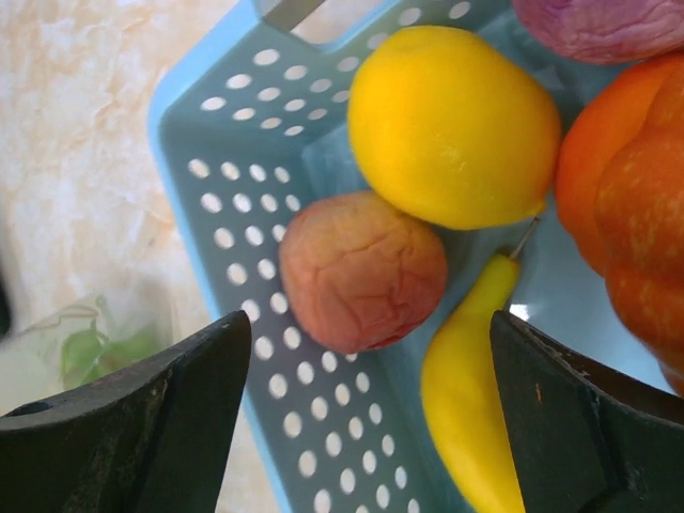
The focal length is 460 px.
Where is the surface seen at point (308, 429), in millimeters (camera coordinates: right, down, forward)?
(-12, 64, 173)

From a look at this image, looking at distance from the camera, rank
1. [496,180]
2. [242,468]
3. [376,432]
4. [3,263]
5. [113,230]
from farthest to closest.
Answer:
[3,263] > [113,230] > [242,468] > [376,432] > [496,180]

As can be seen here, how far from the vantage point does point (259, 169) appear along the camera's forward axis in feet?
0.694

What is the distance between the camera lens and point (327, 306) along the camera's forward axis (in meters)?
0.163

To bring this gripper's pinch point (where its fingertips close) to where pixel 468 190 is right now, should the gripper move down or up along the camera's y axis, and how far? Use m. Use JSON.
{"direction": "up", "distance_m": 0.042}

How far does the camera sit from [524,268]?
18.4cm

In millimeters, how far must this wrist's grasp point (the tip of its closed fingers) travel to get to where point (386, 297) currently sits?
13

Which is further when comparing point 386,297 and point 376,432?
point 376,432

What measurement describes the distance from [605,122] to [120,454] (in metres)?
0.131

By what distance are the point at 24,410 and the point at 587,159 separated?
5.37 inches

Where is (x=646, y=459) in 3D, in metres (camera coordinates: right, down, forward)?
(0.043, 0.028, 0.061)

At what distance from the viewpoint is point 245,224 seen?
0.191 m

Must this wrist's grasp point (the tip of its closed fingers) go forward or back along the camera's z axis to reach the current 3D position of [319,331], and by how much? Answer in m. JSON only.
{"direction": "forward", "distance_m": 0.021}

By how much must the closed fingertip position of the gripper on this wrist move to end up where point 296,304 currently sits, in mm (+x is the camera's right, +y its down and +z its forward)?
(-26, -4, 24)

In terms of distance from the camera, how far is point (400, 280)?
15.7 cm

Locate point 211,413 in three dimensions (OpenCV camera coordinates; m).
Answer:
(-0.031, 0.038, 0.115)

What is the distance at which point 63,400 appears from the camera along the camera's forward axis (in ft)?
0.274

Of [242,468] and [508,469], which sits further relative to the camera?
[242,468]

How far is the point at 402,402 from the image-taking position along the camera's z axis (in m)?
0.217

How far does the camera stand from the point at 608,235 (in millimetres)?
90

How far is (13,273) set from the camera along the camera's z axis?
41.9 cm

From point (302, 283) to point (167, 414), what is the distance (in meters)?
0.081

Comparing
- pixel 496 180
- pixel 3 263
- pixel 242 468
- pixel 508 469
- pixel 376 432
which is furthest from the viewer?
pixel 3 263

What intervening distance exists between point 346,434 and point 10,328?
38.0 cm

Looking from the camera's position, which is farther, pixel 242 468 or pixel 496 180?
pixel 242 468

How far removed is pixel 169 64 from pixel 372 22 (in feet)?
0.590

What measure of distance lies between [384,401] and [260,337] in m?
0.070
